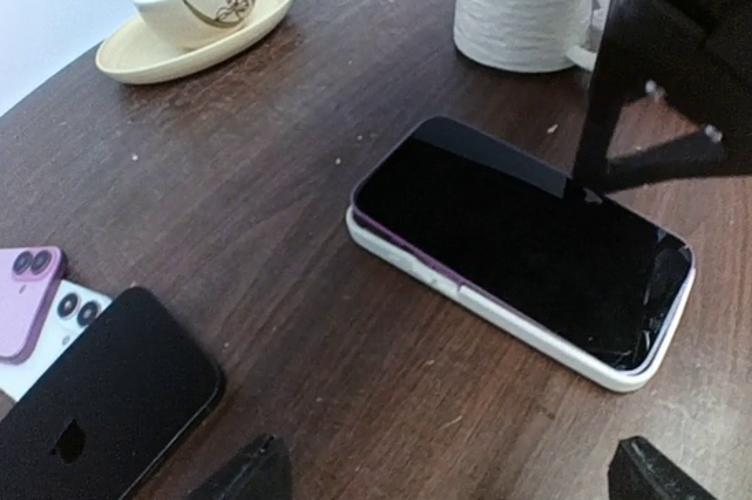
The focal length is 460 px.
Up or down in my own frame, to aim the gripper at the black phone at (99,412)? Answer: down
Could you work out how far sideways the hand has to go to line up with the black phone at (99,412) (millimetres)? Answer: left: 143 millimetres
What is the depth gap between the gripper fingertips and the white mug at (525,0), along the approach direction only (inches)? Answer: 9.1 inches
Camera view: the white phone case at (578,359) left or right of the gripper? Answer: right
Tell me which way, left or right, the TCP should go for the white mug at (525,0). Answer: right
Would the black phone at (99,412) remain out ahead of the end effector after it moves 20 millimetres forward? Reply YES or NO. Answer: YES
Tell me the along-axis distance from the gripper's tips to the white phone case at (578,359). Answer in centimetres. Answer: 6.5 centimetres
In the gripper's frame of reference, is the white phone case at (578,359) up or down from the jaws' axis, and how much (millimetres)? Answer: down: 24 millimetres
